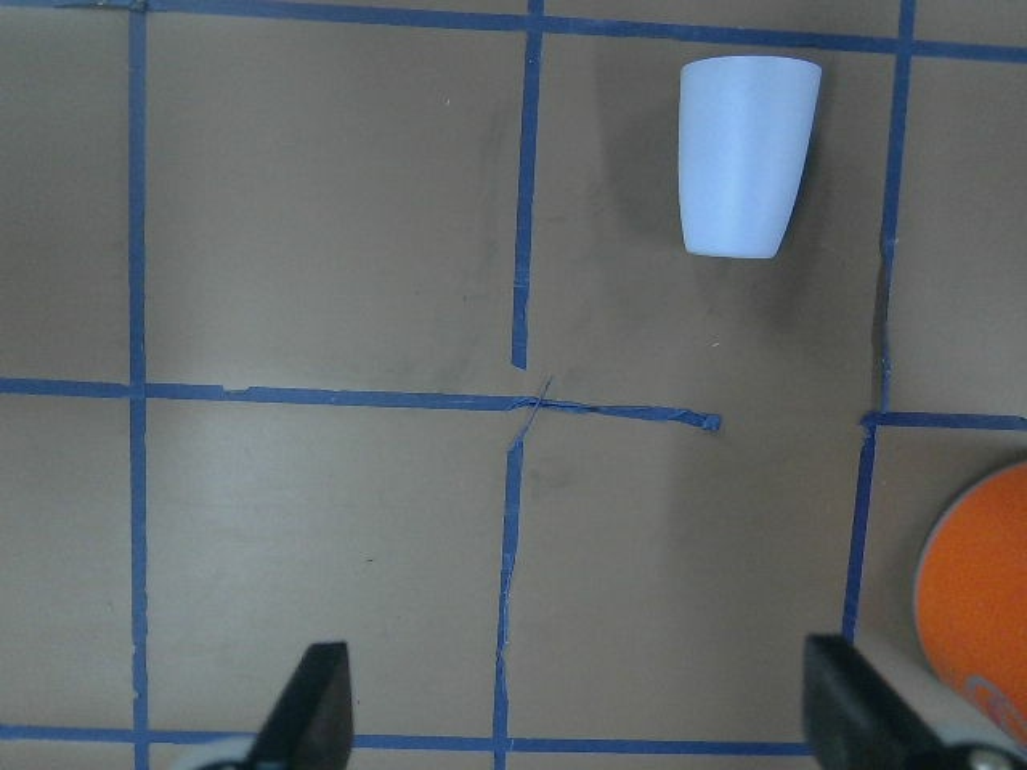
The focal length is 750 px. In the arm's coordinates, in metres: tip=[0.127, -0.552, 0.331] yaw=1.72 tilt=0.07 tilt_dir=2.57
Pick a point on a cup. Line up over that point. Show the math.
Cup: at (746, 105)
Going straight down, the gripper lands at: (516, 450)
Error right in the image ≈ 0.125 m
Error up in the image ≈ 0.196 m
Image right, in the arm's axes = (cos(yaw), sin(yaw)) = (cos(1.72), sin(1.72)) = (-0.149, 0.989)
Image up, in the arm's axes = (-sin(yaw), cos(yaw)) = (-0.989, -0.149)
Move = error right · image right + error up · image up = 0.125 · (-0.149, 0.989) + 0.196 · (-0.989, -0.149) = (-0.212, 0.094) m
Target = tip + move = (0.127, -0.552) + (-0.212, 0.094) = (-0.085, -0.458) m
Length of the move = √((-0.212)² + 0.094²) = 0.232 m
Lined up before the move (within 0.02 m)? 0.232 ≥ 0.02, so no
